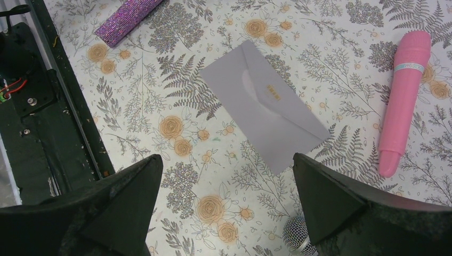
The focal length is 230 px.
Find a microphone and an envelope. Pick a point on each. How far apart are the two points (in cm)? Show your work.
Microphone: pixel (411, 57), depth ≈ 34.5 cm
Envelope: pixel (283, 129), depth ≈ 36.9 cm
Offset across the image ≈ 21.8 cm
Depth offset = 36.9 - 34.5 = 2.4 cm
Straight-line distance = √(offset across the image² + depth offset²) = √(21.8² + 2.4²) = 21.9 cm
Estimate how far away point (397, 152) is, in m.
0.320
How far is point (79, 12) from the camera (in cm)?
46.5
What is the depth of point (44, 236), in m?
0.056
